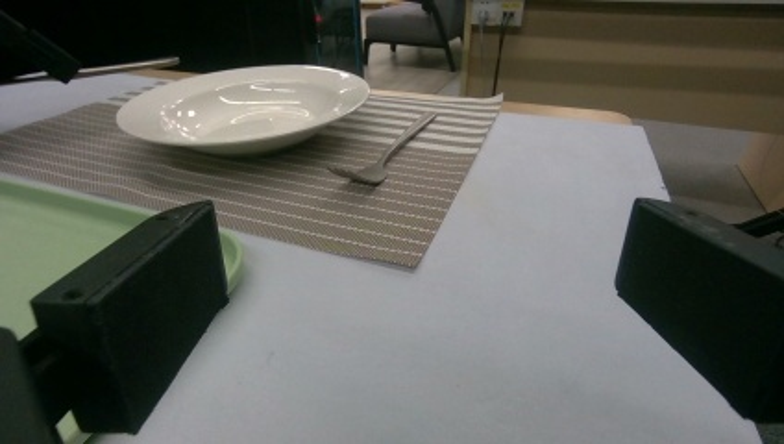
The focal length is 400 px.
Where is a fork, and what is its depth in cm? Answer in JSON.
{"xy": [370, 174], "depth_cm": 30.4}
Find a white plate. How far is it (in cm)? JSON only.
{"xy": [241, 111], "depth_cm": 40.3}
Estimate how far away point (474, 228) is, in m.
0.24
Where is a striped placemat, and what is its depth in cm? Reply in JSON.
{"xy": [281, 200], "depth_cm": 27.4}
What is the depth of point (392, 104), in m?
0.44
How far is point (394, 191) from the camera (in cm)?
28.2
